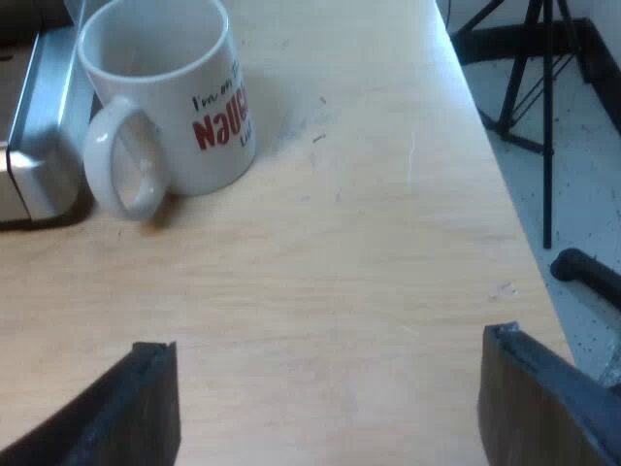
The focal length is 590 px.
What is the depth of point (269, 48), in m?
0.461
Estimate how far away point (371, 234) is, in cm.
35.2
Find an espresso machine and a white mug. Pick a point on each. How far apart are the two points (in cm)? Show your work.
Espresso machine: at (49, 99), depth ≈ 36.1 cm
White mug: at (160, 62), depth ≈ 37.4 cm
Offset across the image ≈ 6.9 cm
Depth offset = 37.4 − 36.1 = 1.3 cm
Straight-line distance = √(offset across the image² + depth offset²) = √(6.9² + 1.3²) = 7.0 cm
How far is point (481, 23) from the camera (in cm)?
146.6
